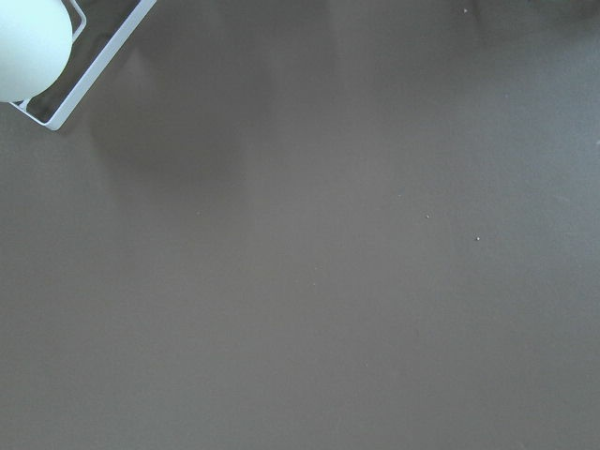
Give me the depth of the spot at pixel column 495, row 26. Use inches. Approximately 13.8 in.
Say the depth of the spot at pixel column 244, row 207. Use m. Approximately 0.335 m.
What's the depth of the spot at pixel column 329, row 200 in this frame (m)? Approximately 0.337 m.
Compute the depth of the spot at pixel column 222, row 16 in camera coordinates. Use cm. Approximately 34.7 cm.
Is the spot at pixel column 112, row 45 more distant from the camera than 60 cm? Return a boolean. False
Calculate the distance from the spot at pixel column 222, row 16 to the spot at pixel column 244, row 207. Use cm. Approximately 15.4 cm.
